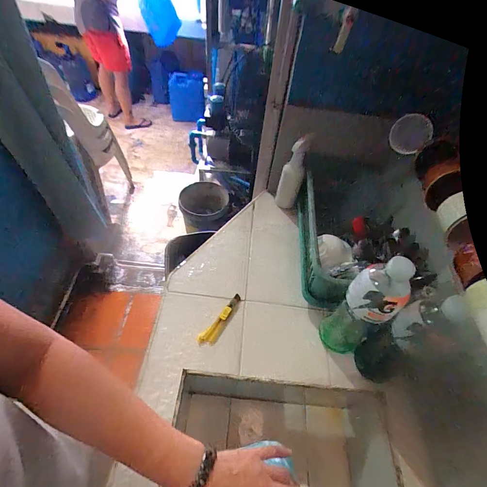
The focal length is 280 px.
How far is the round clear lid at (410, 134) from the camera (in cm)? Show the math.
Edges: (388, 134), (433, 134)
Physical size ≈ 9.6 cm
Apparent size = 433 - 388 = 45 px
Depth = focal length * physical size / apparent size = 280 * 9.6 / 45 = 59.7 cm
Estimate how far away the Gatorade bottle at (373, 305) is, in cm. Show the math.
Edges: (322, 342), (413, 263)
Physical size ≈ 24.0 cm
Apparent size = sqrt((413 - 322)^2 + (342 - 263)^2) = 121 px
Depth = focal length * physical size / apparent size = 280 * 24.0 / 121 = 55.5 cm
